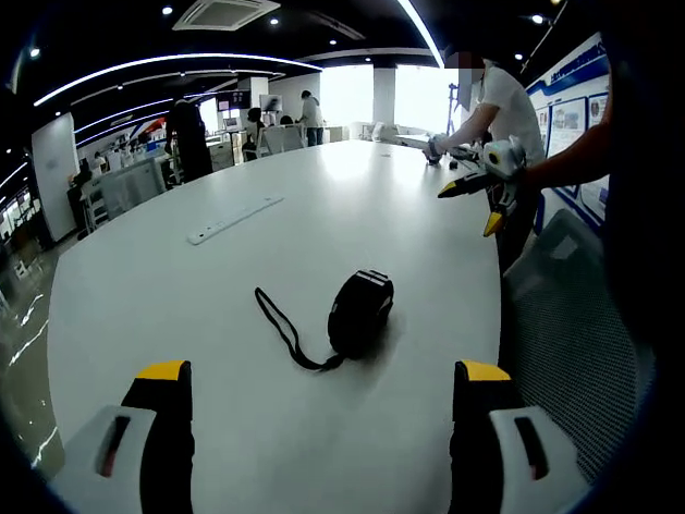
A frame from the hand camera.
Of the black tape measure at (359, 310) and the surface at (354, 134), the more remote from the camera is the surface at (354, 134).
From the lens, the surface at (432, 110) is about 432.1 cm away.
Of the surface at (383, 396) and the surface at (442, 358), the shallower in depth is the surface at (383, 396).
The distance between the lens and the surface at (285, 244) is 42.6 cm.
